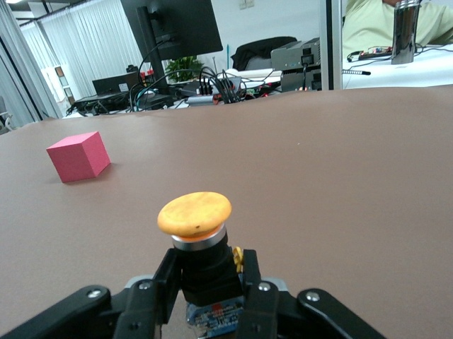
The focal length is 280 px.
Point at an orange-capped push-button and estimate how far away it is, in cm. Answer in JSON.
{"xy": [194, 215], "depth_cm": 13.3}
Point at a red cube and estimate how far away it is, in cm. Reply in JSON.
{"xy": [79, 157], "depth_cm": 41.5}
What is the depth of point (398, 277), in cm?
17.3
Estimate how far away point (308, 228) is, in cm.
23.1
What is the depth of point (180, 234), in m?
0.129
